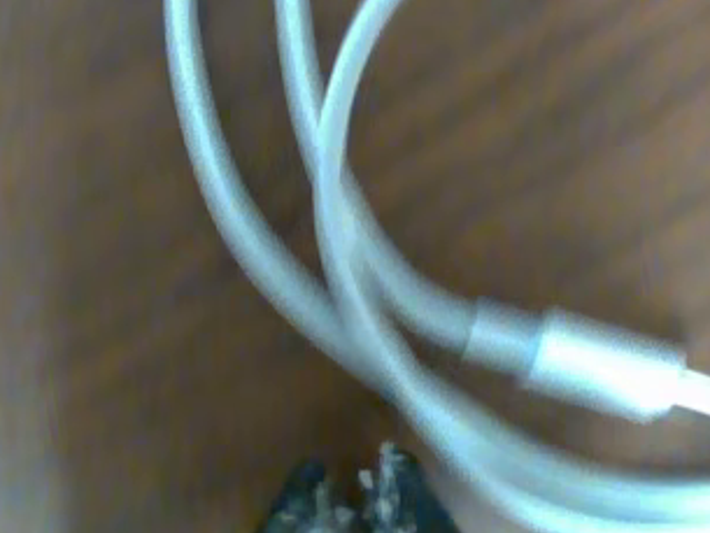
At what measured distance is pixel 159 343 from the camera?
0.309 ft

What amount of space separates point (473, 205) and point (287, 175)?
23 millimetres

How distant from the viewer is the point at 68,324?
93mm

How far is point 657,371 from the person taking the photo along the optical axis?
94 millimetres

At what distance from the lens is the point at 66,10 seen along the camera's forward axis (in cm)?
9.0

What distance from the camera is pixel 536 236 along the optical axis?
0.096m

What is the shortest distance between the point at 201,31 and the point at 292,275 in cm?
3.2

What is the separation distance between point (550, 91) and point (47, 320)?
0.069 m

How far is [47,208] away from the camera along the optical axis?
0.303 ft

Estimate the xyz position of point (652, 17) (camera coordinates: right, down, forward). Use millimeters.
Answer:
(37, -31, 94)

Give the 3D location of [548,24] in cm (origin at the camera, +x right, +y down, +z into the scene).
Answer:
(2.4, -3.0, 9.3)

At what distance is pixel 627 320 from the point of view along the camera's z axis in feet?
0.319

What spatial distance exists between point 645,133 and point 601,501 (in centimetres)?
4.7

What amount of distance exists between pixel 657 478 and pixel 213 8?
3.23 inches

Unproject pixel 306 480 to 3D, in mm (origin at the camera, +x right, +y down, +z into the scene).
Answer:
(-6, 27, 95)

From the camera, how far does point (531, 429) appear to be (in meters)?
0.098

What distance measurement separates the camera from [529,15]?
0.306ft
